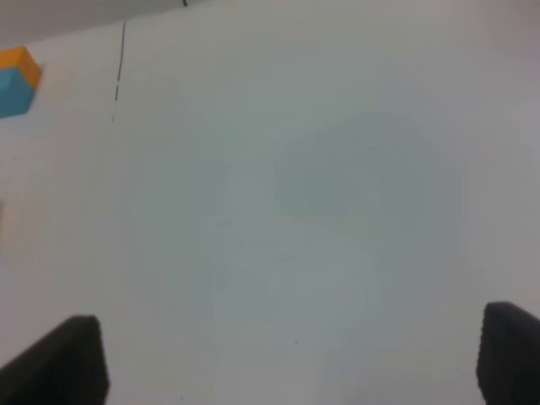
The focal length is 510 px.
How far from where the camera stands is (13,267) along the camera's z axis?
1.522 ft

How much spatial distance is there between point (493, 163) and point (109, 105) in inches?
16.20

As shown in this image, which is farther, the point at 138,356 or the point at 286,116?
the point at 286,116

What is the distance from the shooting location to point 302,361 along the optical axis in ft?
1.211

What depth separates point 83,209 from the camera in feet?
1.627

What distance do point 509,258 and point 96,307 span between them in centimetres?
32.8

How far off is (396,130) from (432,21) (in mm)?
187

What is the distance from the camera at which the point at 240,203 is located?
0.471 meters

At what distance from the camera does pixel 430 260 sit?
0.403 metres

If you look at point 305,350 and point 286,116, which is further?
point 286,116

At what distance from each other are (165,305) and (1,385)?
1.099ft

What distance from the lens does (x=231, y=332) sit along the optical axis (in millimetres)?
392

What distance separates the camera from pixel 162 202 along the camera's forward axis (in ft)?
1.599

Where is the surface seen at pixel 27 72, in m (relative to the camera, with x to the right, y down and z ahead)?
(-0.295, -0.158, 0.628)

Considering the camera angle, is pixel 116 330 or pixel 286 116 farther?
pixel 286 116

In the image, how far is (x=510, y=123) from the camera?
1.579 feet

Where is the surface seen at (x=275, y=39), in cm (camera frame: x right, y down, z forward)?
(0.4, -20.0, 62.9)
